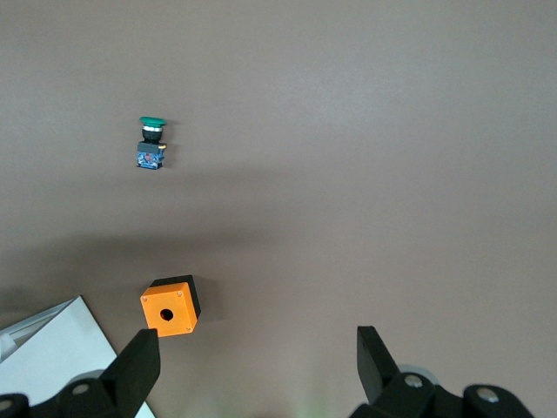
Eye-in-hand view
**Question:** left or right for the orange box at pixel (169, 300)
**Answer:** Left

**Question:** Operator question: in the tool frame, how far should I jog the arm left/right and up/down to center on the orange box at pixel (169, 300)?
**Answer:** Left by 16.7 cm; down by 13.1 cm

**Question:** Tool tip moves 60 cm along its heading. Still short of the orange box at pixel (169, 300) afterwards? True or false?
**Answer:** False

